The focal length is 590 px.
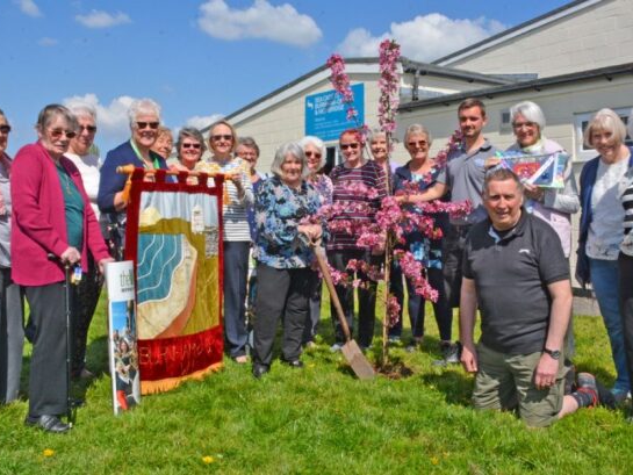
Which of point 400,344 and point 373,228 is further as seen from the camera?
point 400,344

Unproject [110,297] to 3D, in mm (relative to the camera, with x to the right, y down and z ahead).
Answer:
(-1396, 410, 4067)

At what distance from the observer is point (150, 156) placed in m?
5.00

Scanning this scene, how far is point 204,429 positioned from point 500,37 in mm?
14509

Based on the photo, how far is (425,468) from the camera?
3365mm

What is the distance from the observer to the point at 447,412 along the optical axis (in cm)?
412

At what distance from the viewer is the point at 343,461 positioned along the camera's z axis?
3.43 meters

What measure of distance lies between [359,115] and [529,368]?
924cm

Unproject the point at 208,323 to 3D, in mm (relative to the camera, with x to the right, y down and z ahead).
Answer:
(-931, 742, 5146)

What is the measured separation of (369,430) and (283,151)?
2402 mm

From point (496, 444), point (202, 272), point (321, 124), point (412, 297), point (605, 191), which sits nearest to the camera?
point (496, 444)

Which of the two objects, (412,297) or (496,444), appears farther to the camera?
(412,297)

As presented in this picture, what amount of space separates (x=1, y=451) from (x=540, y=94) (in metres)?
8.77

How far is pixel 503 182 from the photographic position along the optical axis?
3.82 meters

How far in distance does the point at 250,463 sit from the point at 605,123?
3.33m

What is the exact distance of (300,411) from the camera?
4203mm

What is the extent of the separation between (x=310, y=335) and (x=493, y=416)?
2746 mm

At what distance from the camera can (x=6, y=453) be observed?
139 inches

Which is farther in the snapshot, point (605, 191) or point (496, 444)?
point (605, 191)

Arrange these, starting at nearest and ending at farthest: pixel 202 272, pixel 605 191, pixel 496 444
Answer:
1. pixel 496 444
2. pixel 605 191
3. pixel 202 272

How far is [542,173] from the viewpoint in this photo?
174 inches

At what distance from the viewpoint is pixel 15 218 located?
377 centimetres

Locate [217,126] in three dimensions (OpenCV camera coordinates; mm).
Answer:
(-924, -1046, 5587)
